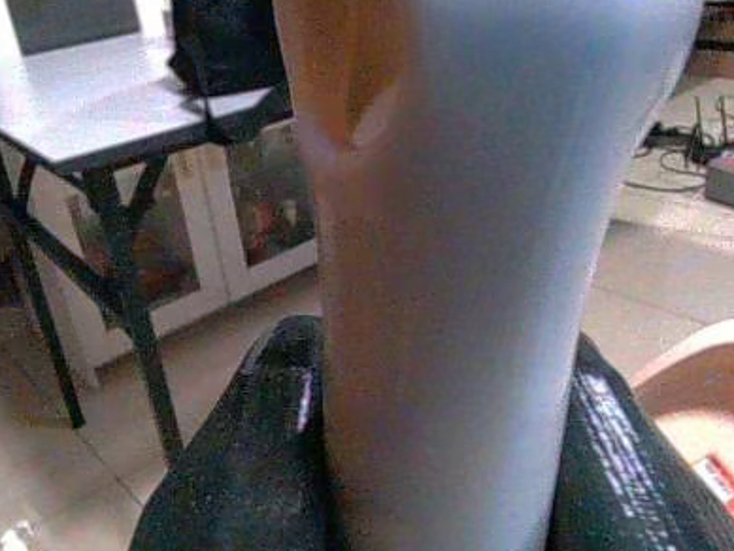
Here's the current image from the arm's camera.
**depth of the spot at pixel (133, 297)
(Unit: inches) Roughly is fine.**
33 in, roughly.

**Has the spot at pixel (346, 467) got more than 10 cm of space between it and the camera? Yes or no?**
no

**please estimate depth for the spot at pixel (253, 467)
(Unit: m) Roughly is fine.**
Close to 0.06 m.

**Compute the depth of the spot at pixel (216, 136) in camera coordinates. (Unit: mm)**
792 mm from the camera.

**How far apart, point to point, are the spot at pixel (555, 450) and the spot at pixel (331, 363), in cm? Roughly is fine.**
Close to 2 cm.

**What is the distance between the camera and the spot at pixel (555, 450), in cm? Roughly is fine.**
About 6 cm from the camera.

